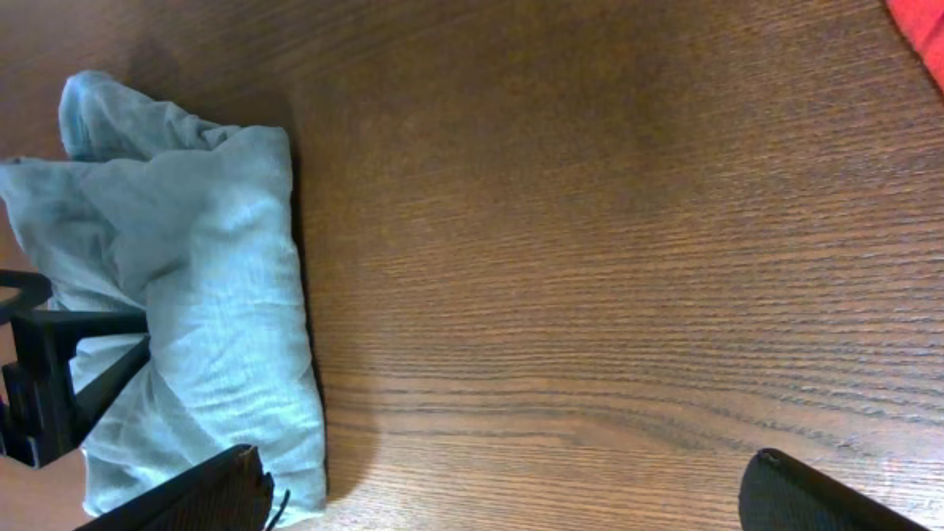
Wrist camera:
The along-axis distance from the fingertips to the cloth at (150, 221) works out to 16.0 cm.
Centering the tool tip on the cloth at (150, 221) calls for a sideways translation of 16.9 cm to the left.
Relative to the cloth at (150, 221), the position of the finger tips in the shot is lower.
